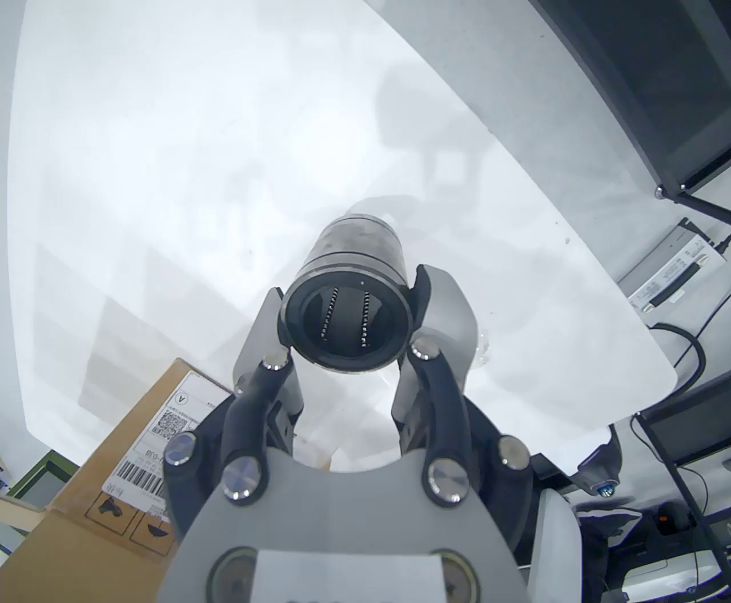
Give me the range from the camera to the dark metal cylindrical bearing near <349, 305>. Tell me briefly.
Roughly 12 cm.
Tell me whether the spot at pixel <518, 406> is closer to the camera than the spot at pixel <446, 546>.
No.
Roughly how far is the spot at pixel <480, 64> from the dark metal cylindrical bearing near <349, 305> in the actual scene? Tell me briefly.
Close to 71 cm.
